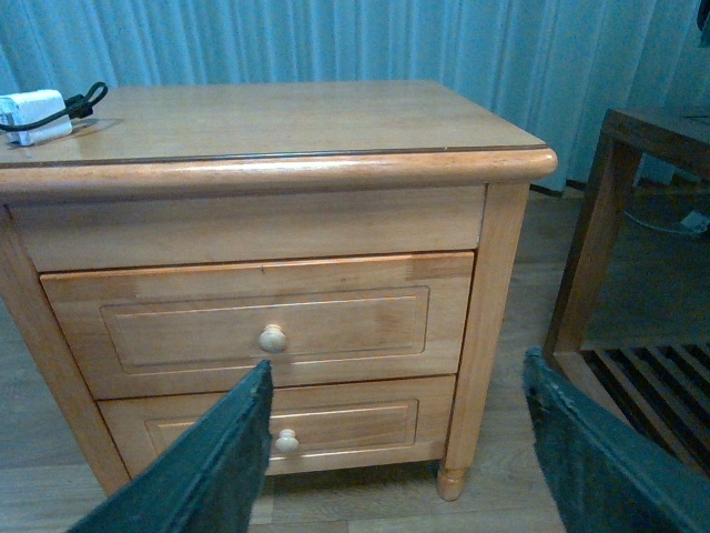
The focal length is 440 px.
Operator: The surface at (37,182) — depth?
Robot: Somewhere near 32.4cm.
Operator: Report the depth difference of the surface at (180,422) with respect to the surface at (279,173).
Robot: Depth difference is 14.3cm.
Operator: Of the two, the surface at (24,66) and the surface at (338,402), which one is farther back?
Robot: That would be the surface at (24,66).
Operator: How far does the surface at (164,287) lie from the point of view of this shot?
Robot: Its depth is about 39.3cm.
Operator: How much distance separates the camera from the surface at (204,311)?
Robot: 41.1cm, roughly.
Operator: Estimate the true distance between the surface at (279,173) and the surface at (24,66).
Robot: Around 115.6cm.
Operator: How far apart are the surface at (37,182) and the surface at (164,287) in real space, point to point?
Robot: Looks like 12.4cm.
